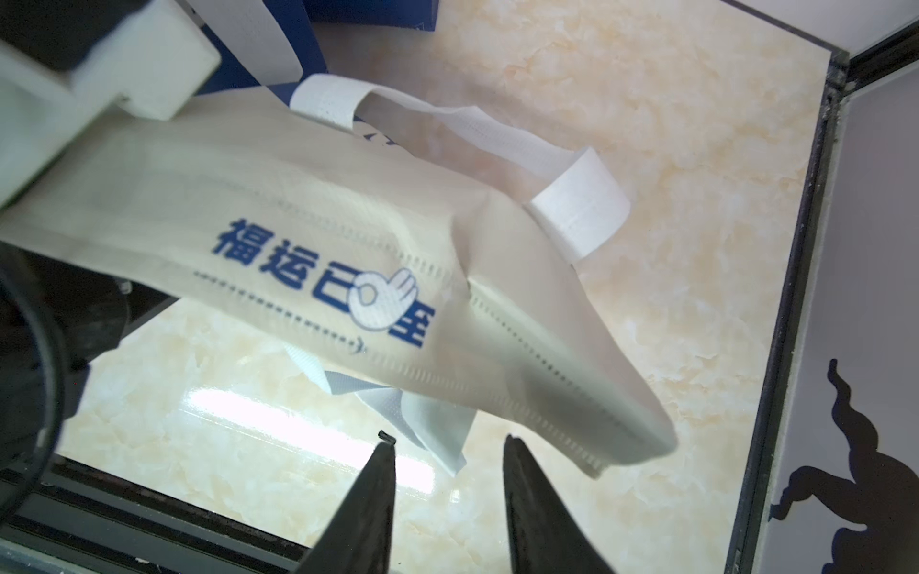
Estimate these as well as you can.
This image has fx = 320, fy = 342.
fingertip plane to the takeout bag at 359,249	1 cm.
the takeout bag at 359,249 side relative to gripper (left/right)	Left.
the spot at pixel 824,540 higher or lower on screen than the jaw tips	Lower.
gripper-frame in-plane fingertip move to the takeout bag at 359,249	2 cm left, then 6 cm up.
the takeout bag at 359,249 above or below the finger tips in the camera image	Above.
